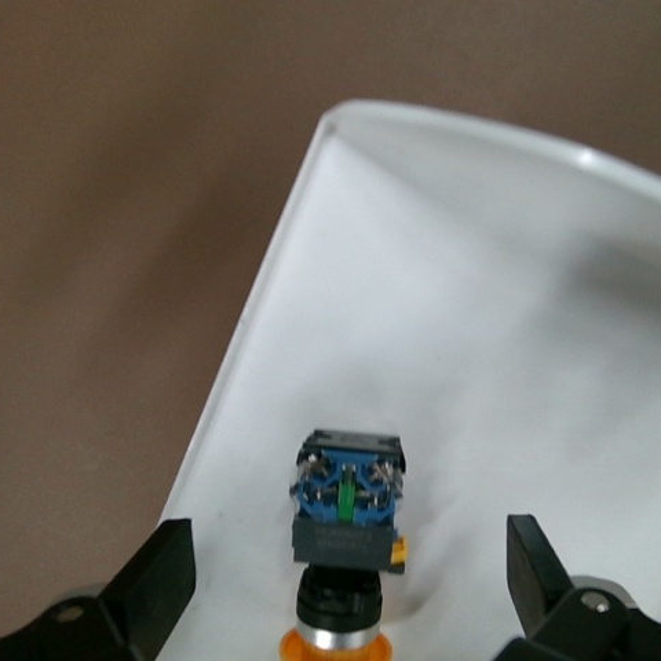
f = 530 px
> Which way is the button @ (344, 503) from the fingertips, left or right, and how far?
0.003 m left
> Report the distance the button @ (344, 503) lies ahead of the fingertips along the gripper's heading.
0.022 m
